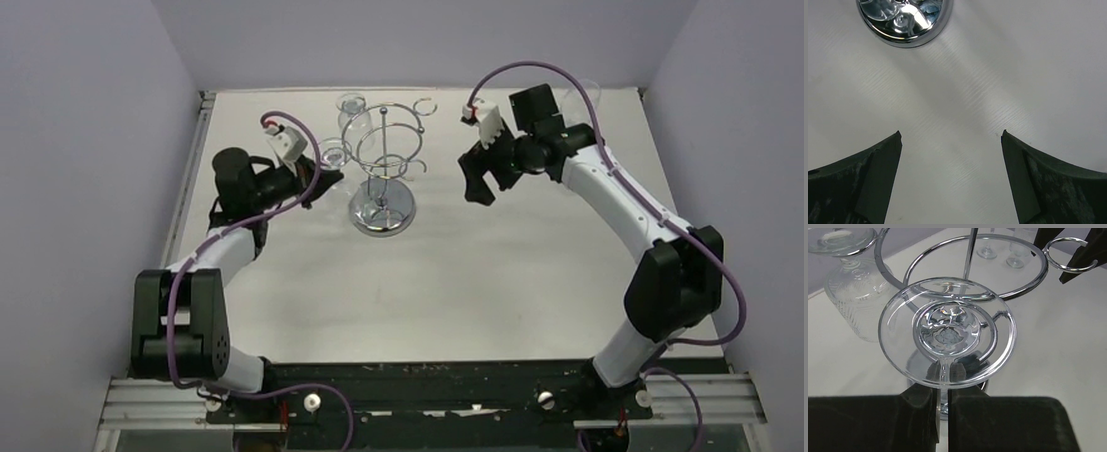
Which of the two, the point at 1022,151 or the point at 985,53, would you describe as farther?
the point at 985,53

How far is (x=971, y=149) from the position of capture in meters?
0.309

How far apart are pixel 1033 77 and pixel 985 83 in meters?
0.075

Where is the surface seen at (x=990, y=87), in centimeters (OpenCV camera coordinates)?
(5.1, -4.2, 29.4)

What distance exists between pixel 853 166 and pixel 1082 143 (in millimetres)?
330

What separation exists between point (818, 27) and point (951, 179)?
13.21 inches

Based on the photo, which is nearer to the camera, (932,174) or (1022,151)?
(1022,151)

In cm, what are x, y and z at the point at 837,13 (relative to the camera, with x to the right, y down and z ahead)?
(-19.7, -16.1, 29.4)

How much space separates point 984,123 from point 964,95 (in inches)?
2.25

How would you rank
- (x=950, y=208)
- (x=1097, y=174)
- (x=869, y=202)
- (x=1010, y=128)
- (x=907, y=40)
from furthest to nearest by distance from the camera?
(x=950, y=208), (x=1010, y=128), (x=907, y=40), (x=869, y=202), (x=1097, y=174)

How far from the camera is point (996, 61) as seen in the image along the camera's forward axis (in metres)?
0.289

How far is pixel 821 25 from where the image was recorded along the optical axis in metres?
0.298

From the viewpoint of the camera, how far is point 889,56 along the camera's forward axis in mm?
298

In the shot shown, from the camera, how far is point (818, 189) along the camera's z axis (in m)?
0.063

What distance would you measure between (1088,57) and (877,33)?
329 millimetres

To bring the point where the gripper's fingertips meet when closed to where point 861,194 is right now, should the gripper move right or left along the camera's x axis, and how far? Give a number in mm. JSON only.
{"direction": "left", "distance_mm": 42}

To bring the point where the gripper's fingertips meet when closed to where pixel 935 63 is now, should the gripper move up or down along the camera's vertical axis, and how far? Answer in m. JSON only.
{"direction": "up", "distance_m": 0.099}

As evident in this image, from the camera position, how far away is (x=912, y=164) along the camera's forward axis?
1.044ft

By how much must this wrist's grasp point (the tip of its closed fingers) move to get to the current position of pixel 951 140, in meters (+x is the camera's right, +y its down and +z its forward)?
(-0.007, 0.025, 0.160)

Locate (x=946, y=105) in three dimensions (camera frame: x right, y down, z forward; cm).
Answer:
(-2.0, -1.3, 30.2)

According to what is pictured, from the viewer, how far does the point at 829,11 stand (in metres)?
0.294

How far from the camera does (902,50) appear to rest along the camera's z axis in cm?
29.5

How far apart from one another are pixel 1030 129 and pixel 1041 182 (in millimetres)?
237

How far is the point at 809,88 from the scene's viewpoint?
0.312 m

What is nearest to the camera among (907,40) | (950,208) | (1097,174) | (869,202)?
(1097,174)

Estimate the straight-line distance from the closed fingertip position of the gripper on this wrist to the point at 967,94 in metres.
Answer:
0.158

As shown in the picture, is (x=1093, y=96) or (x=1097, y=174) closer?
(x=1097, y=174)
